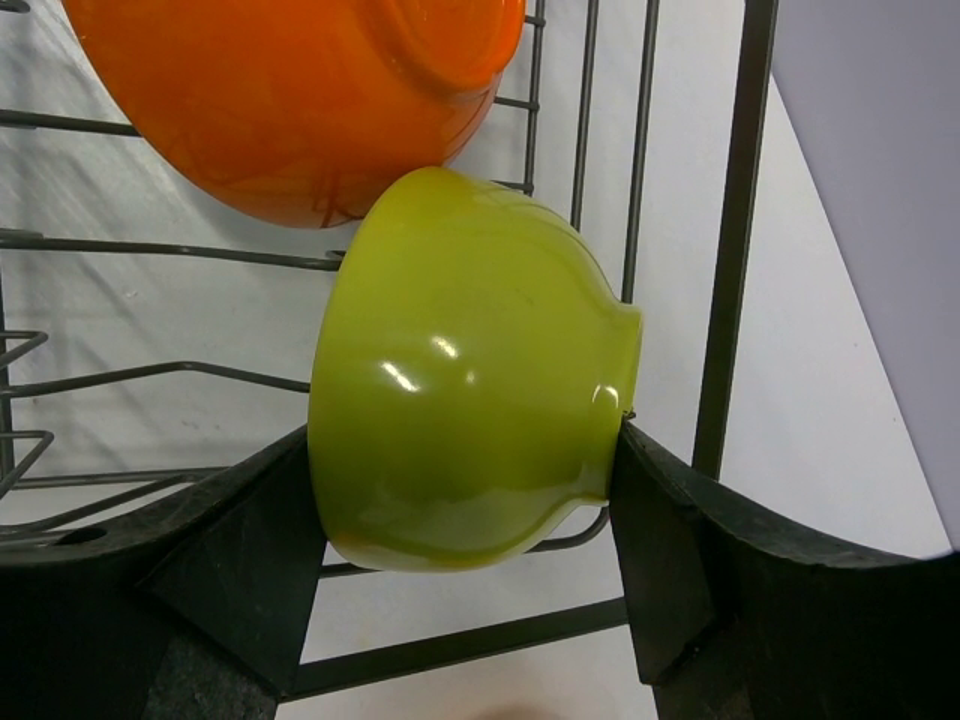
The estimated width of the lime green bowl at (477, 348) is 6.5 cm.
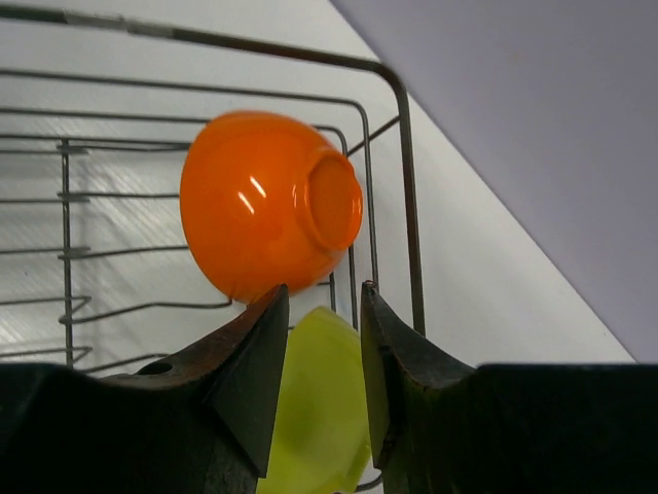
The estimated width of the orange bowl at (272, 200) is 9.7 cm.
